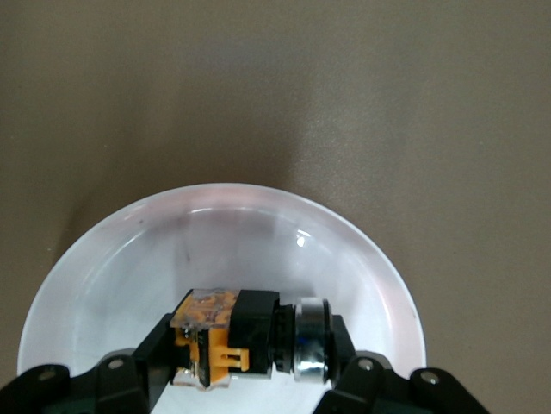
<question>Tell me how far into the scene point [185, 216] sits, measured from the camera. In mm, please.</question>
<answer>approx. 152 millimeters</answer>
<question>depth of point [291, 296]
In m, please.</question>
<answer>approx. 0.161 meters</answer>
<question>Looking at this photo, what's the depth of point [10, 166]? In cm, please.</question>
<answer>approx. 15.1 centimeters</answer>
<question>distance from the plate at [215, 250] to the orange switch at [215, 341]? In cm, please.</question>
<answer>approx. 4.2 centimeters</answer>
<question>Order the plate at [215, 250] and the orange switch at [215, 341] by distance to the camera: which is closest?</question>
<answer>the orange switch</answer>
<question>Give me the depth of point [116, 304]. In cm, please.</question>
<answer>approx. 15.6 centimeters</answer>
